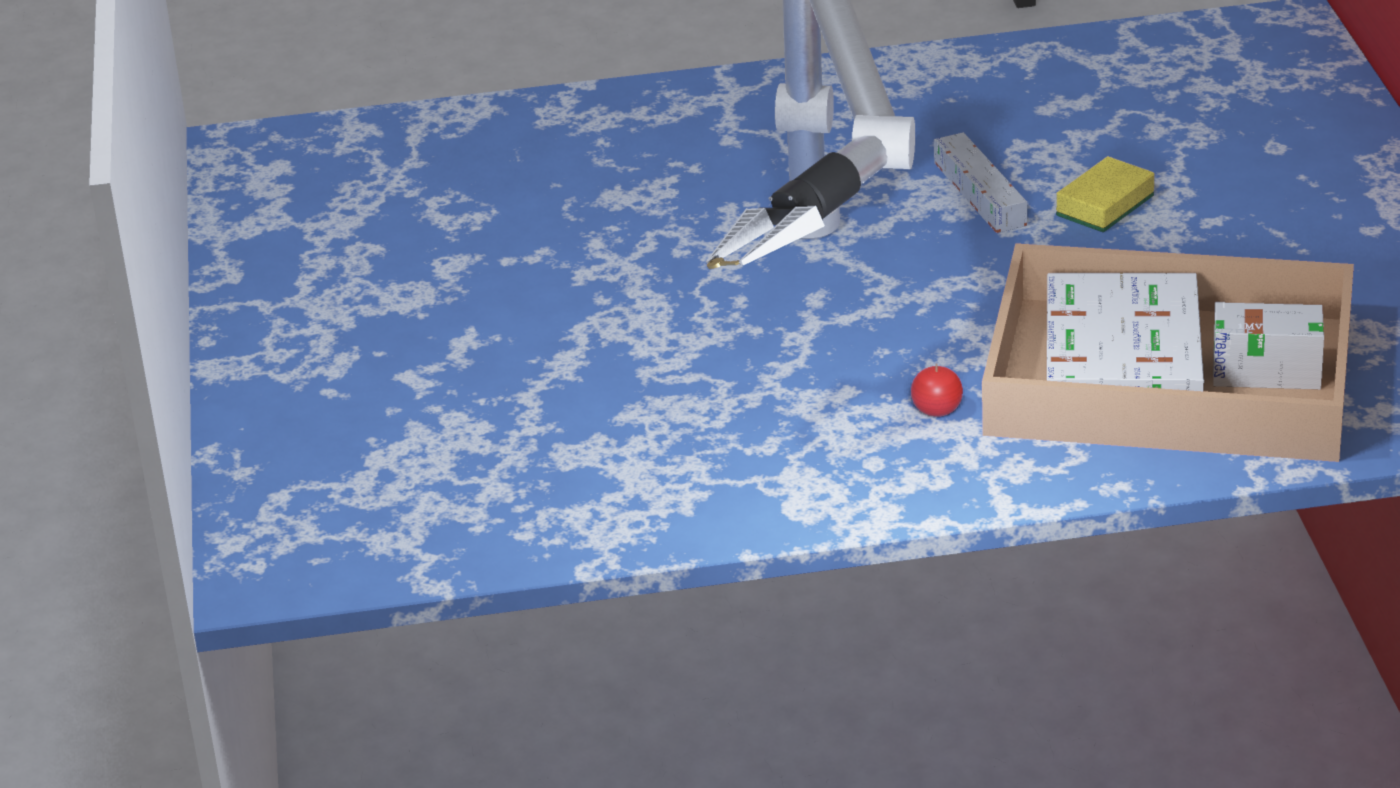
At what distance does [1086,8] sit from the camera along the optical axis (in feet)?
21.009

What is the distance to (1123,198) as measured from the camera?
3989mm

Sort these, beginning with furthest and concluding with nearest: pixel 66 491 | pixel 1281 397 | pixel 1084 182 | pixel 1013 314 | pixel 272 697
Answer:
pixel 66 491 > pixel 272 697 > pixel 1084 182 > pixel 1013 314 > pixel 1281 397

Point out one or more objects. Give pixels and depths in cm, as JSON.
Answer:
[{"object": "box", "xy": [1124, 330], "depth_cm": 367.7}]

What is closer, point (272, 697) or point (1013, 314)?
point (1013, 314)

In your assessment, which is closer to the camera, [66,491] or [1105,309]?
[1105,309]

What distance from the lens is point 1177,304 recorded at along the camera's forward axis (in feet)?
12.193

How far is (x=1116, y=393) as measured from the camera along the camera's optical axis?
140.11 inches

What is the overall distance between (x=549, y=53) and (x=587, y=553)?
3016 mm

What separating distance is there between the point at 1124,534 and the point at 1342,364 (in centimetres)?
138.9

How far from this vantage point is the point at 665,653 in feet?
15.611

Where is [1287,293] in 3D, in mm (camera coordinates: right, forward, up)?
(698, 3777, 119)

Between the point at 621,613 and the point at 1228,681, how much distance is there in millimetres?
919

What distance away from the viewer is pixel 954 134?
4.208m

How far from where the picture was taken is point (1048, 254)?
3815mm

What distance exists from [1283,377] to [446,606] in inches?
39.50

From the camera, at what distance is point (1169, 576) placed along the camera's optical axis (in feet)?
15.899

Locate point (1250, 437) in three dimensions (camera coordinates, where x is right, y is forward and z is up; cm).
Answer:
(61.6, 355.5, -4.9)
